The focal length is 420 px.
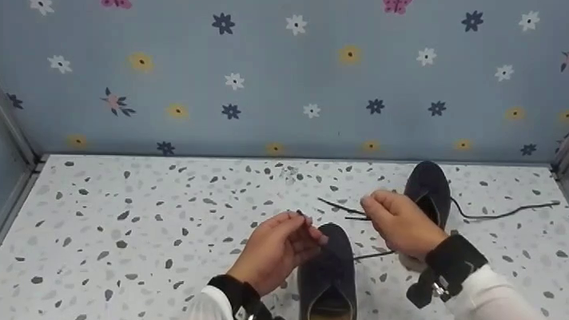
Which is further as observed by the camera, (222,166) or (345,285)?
(222,166)

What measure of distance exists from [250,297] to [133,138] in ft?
1.787

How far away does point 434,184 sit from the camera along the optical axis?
779 mm

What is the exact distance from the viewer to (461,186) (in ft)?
2.891

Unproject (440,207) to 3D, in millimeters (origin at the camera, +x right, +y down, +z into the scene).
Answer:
(285, 86, 743)

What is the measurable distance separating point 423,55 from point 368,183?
0.276 meters

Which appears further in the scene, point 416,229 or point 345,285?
point 345,285

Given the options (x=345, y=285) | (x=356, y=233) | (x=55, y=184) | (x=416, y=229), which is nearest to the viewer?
(x=416, y=229)

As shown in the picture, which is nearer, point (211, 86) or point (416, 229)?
point (416, 229)

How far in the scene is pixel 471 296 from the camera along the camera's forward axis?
1.498 ft

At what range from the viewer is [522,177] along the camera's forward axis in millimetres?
903

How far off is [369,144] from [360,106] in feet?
0.351

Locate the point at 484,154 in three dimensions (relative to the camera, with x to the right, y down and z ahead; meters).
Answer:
(0.471, -0.015, 0.957)

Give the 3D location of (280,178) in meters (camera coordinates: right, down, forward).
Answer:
(-0.008, 0.040, 0.894)

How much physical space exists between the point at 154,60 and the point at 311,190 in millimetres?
382

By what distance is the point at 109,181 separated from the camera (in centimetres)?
88.8

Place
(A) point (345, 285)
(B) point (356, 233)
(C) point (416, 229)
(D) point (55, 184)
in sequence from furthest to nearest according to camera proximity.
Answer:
(D) point (55, 184) > (B) point (356, 233) > (A) point (345, 285) > (C) point (416, 229)

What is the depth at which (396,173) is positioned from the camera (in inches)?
35.58

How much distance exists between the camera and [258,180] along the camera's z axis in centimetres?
89.1

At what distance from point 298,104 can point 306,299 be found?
407 millimetres

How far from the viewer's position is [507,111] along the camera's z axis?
873 millimetres

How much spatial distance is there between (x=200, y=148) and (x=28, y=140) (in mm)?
345

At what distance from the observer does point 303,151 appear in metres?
0.950
